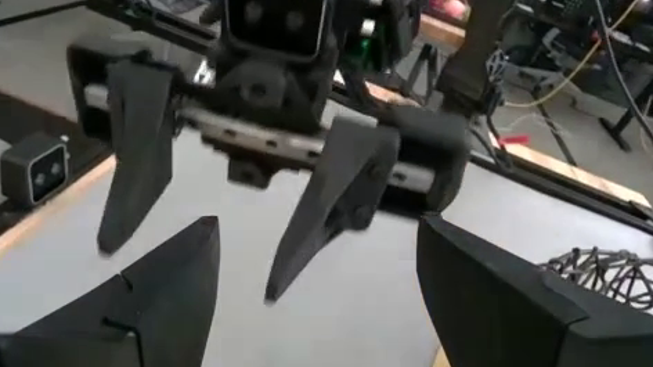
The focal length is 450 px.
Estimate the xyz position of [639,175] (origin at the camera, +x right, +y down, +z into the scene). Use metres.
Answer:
(2.295, -0.067, 3.513)

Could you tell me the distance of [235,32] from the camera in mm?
193

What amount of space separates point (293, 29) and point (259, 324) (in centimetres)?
24.0

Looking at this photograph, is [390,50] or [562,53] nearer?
[390,50]

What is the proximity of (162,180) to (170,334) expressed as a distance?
138 mm

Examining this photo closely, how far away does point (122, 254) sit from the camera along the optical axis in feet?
1.15

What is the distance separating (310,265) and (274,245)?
0.04 metres

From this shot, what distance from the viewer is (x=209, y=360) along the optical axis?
1.016 ft

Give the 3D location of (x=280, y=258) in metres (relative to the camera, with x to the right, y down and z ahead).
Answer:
(-0.016, 0.025, 0.153)

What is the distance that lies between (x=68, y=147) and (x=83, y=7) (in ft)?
9.53

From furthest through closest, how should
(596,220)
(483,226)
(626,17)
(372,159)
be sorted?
(626,17) → (596,220) → (483,226) → (372,159)

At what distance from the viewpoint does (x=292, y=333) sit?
35.4 centimetres

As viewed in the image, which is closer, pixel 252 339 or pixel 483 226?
pixel 252 339

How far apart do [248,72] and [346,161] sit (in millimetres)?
63

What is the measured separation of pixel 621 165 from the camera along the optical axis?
356.0cm

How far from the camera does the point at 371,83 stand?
0.84 metres

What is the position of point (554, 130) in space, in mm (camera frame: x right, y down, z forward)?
(1787, -421, 3703)

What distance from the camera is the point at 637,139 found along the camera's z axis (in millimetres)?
4239

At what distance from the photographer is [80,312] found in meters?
0.06

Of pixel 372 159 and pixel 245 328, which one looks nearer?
pixel 372 159

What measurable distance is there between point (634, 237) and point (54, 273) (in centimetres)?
75.1

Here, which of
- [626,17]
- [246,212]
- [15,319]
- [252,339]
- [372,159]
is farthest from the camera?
[626,17]

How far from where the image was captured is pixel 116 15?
2.343 feet
